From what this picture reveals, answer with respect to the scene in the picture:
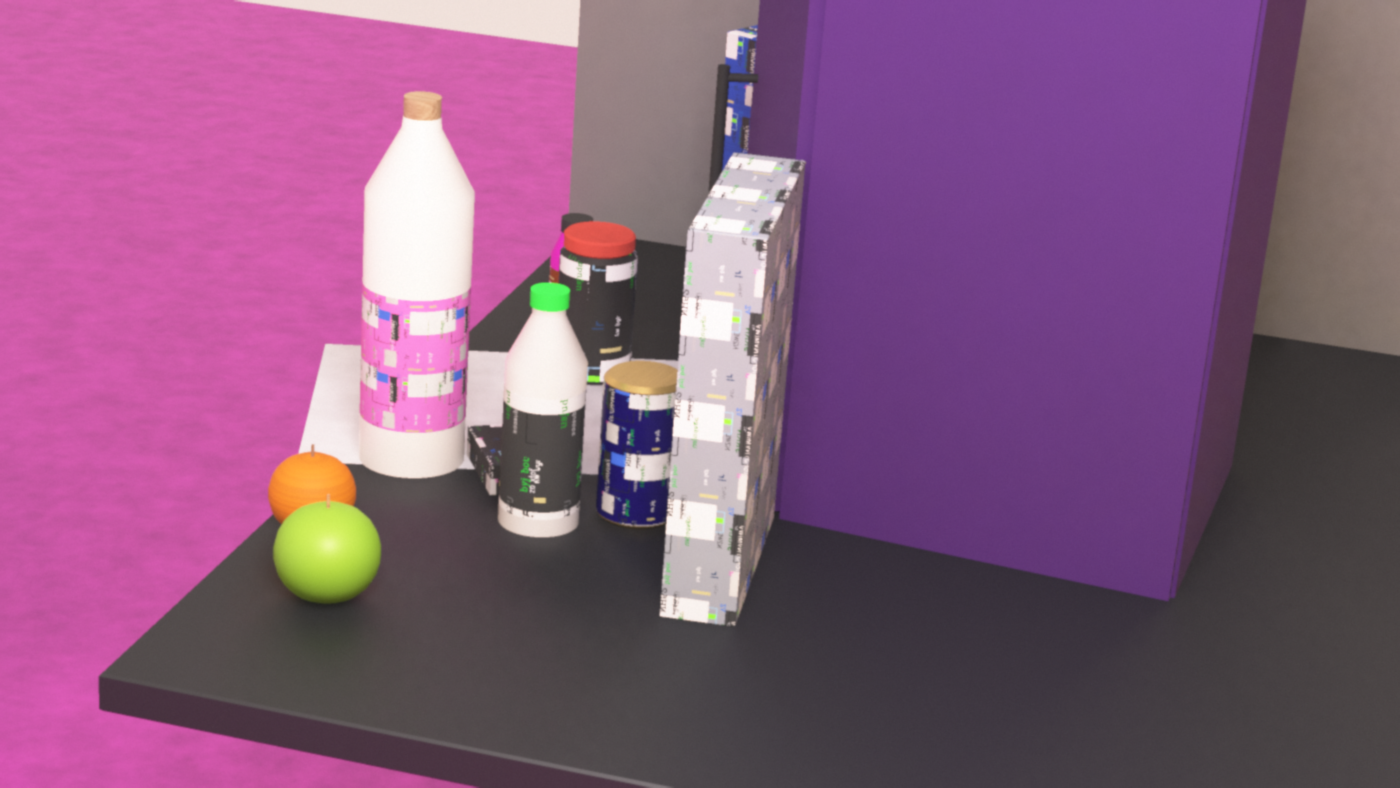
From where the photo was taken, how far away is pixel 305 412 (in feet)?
14.407

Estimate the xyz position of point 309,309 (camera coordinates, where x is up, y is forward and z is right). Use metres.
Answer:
(0.162, 4.865, -0.748)

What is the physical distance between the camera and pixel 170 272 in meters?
5.003

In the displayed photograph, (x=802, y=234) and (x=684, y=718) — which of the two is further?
(x=802, y=234)

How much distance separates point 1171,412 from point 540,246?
347.7 centimetres

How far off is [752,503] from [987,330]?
0.758 feet

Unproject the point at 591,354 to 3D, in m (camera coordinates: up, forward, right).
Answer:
(0.036, 2.289, -0.098)

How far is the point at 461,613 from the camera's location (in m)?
1.868

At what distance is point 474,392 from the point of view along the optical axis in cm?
227.1

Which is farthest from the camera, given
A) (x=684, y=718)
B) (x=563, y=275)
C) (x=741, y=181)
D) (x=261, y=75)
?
(x=261, y=75)

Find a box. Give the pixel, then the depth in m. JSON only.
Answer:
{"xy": [731, 386], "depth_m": 1.810}

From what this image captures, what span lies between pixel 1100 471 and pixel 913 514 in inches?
6.21

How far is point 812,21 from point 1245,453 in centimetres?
62.8

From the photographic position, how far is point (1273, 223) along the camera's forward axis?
8.283 feet

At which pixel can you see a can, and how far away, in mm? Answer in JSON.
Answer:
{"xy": [636, 444], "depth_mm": 1994}

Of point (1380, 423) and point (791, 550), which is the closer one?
point (791, 550)

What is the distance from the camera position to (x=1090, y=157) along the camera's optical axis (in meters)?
1.876

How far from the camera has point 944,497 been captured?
79.03 inches

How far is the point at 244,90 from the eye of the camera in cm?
626.8
